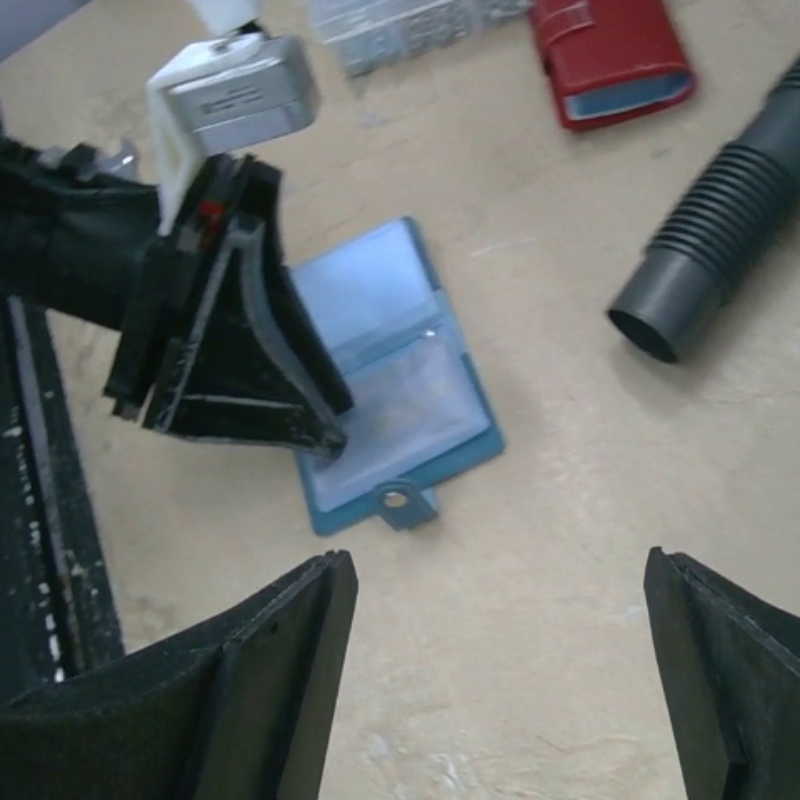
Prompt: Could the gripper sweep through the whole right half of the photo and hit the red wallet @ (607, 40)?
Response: yes

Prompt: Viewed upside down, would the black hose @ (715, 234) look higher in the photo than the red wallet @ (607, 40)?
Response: yes

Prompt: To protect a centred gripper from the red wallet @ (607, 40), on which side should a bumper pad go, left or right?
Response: right

